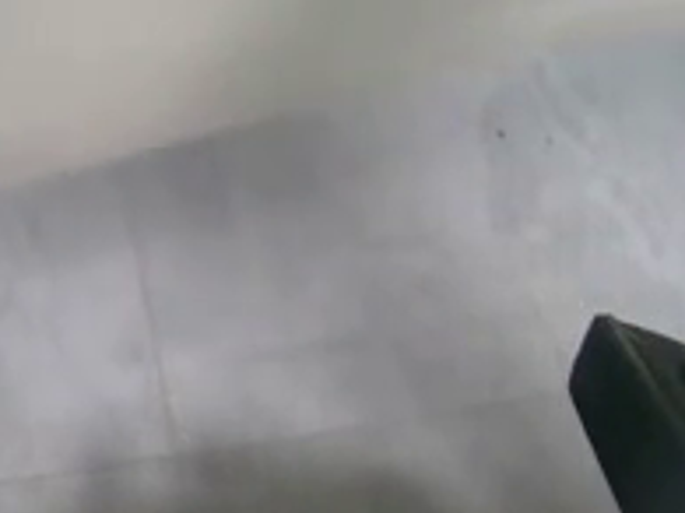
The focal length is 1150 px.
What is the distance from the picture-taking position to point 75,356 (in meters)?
0.784

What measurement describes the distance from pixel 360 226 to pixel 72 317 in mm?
225

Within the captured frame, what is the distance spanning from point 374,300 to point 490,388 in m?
0.105

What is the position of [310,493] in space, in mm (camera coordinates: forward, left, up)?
(807, 23, -165)

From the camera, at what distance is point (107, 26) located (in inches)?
24.49

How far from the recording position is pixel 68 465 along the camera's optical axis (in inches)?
29.89

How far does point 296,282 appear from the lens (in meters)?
0.852

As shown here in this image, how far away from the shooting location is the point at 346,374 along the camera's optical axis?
84.2cm

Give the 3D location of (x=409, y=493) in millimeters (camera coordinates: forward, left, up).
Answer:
(829, -44, -167)

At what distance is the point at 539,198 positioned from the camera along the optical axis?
0.932 metres

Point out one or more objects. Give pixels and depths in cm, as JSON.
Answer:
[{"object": "grey floor tiles", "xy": [1, 402], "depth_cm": 75.8}]

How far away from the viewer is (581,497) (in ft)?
2.850

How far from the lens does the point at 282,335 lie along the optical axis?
83.6 centimetres
